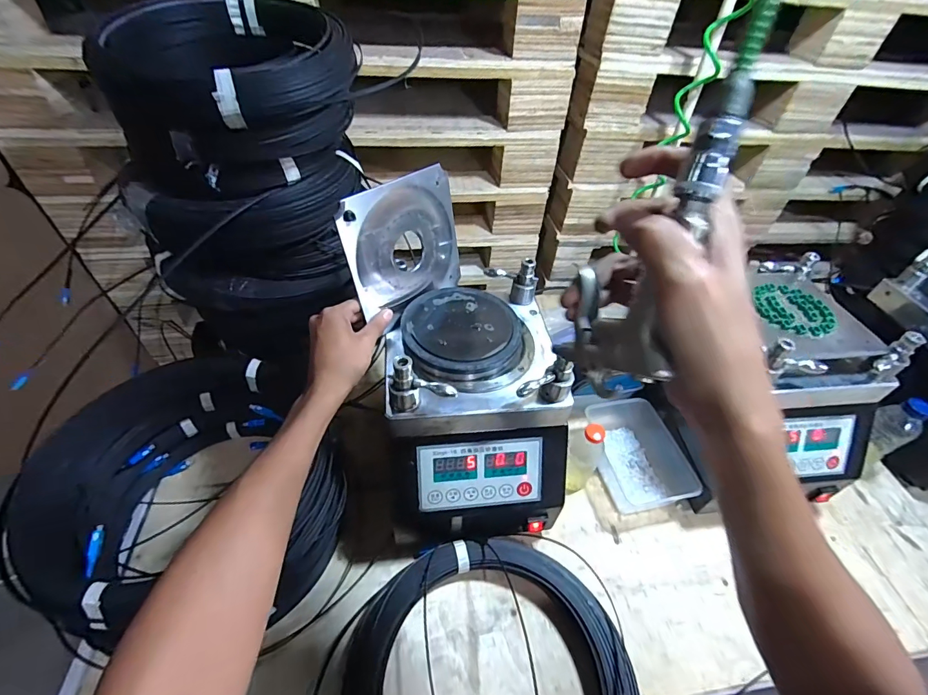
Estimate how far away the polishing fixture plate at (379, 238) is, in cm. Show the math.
Endpoints: (363, 191), (400, 314)
Physical size ≈ 16.0 cm
Size in the image = √((400 − 363)² + (314 − 191)²) = 128 px
Focal length ≈ 410 px
Depth = focal length × physical size ÷ size in the image = 410 × 16.0 ÷ 128 = 51.2 cm
